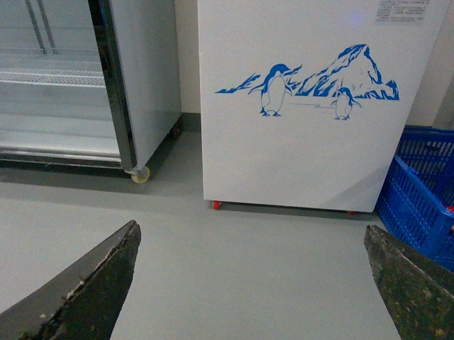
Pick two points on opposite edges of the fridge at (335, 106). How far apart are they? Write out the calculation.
Actual span ≈ 49.1 cm
Edge pixels: (201, 106), (411, 106)
Span in pixels = 411 - 201 = 210 px
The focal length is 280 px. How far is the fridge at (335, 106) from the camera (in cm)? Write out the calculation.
Distance = focal length · actual span / span in pixels = 280 · 49.1 / 210 = 65.5 cm
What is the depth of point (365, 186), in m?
0.783
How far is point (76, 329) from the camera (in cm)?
6.6
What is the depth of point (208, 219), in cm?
84.5
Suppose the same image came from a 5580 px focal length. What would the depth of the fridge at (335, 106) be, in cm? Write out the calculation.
Distance = focal length · actual span / span in pixels = 5580 · 49.1 / 210 = 1304.7 cm
